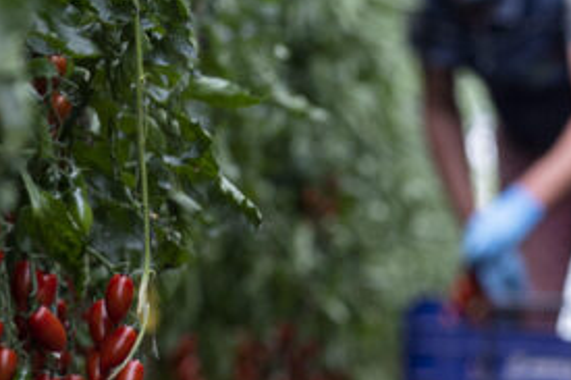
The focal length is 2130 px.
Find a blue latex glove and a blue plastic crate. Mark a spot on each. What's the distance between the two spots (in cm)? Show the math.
Blue latex glove: pixel (501, 243), depth ≈ 389.6 cm
Blue plastic crate: pixel (542, 374), depth ≈ 380.4 cm
Difference across the image ≈ 24.0 cm
Depth difference = 389.6 − 380.4 = 9.2 cm
Total distance = √(difference across the image² + depth difference²) = √(24.0² + 9.2²) = 25.7 cm
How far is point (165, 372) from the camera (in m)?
3.76
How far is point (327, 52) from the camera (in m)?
4.08
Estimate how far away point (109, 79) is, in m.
2.58
